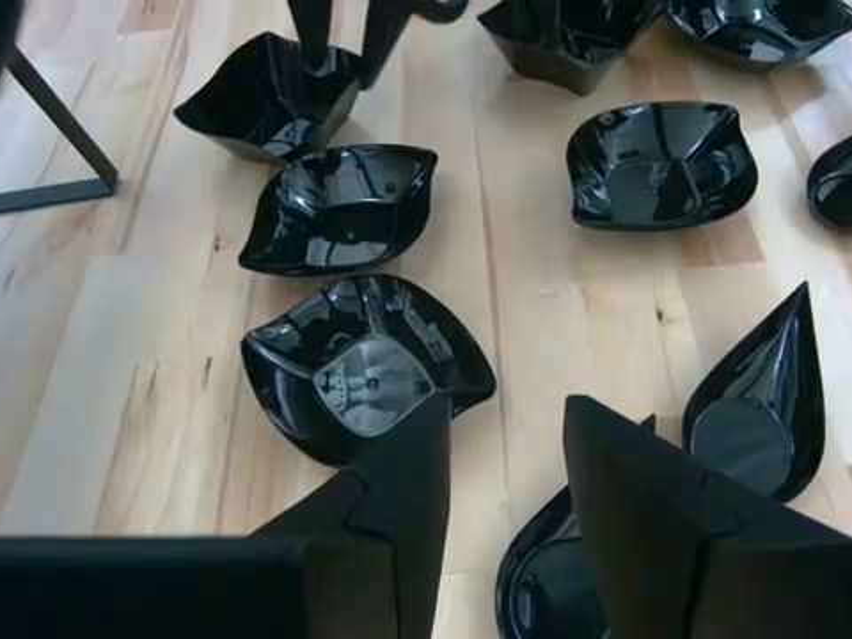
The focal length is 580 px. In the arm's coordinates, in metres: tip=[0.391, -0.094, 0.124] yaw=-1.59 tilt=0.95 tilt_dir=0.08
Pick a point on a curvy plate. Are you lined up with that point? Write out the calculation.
Curvy plate: pixel (661, 160)
Going straight down, the gripper lands at: (532, 564)
Gap right in the image: about 0.079 m
Gap up in the image: about 0.187 m
Image right, in the arm's axes = (cos(yaw), sin(yaw)) = (cos(-1.59), sin(-1.59)) = (-0.019, -1.000)
Image up, in the arm's axes = (-sin(yaw), cos(yaw)) = (1.000, -0.019)
Move = gap right * image right + gap up * image up = 0.079 * (-0.019, -1.000) + 0.187 * (1.000, -0.019) = (0.185, -0.083) m
Goal = tip + move = (0.391, -0.094) + (0.185, -0.083) = (0.576, -0.177) m
Length of the move = sqrt(0.185^2 + (-0.083)^2) = 0.203 m
Lined up (within 0.02 m)? 0.203 >= 0.02, so no
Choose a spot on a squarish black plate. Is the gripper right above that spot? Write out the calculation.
Squarish black plate: pixel (345, 203)
Going straight down, the gripper lands at: (532, 564)
Gap right in the image: about -0.081 m
Gap up in the image: about 0.168 m
Image right, in the arm's axes = (cos(yaw), sin(yaw)) = (cos(-1.59), sin(-1.59)) = (-0.019, -1.000)
Image up, in the arm's axes = (-sin(yaw), cos(yaw)) = (1.000, -0.019)
Move = gap right * image right + gap up * image up = -0.081 * (-0.019, -1.000) + 0.168 * (1.000, -0.019) = (0.170, 0.078) m
Goal = tip + move = (0.391, -0.094) + (0.170, 0.078) = (0.561, -0.016) m
Length of the move = sqrt(0.170^2 + 0.078^2) = 0.187 m
Lined up (within 0.02 m)? 0.187 >= 0.02, so no
